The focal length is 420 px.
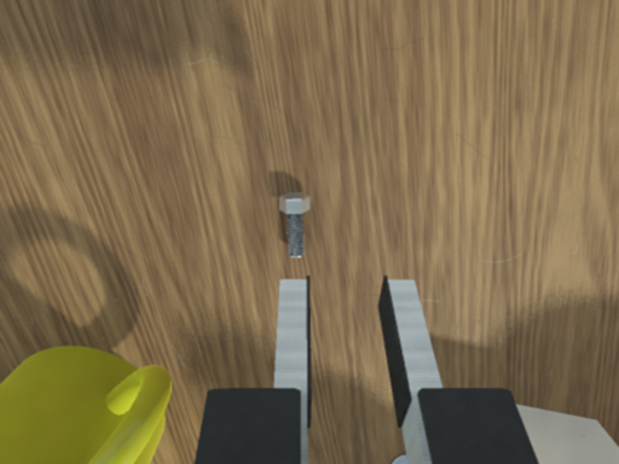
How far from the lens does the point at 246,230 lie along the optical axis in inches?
6.09

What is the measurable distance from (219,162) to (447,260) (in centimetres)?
9.2

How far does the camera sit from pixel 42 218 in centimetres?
15.4

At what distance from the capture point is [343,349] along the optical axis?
17.4 cm

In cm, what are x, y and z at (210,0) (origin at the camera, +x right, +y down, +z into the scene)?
(-3.0, -7.1, 12.8)

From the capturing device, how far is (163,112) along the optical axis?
140mm

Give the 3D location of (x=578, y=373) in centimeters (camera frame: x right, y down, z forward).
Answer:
(11.4, 6.0, 17.7)

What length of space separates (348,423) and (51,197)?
0.502ft

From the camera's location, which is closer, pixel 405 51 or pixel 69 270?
pixel 405 51

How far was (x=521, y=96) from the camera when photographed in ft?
0.450

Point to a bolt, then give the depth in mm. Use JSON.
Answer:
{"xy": [295, 219], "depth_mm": 145}

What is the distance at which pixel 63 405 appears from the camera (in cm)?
14.7

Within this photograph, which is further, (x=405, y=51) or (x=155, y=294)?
(x=155, y=294)

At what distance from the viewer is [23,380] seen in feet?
0.512

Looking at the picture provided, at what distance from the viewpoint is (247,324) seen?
170 mm

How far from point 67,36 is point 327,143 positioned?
0.089 metres

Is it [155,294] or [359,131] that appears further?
[155,294]

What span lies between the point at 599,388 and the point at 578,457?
34mm
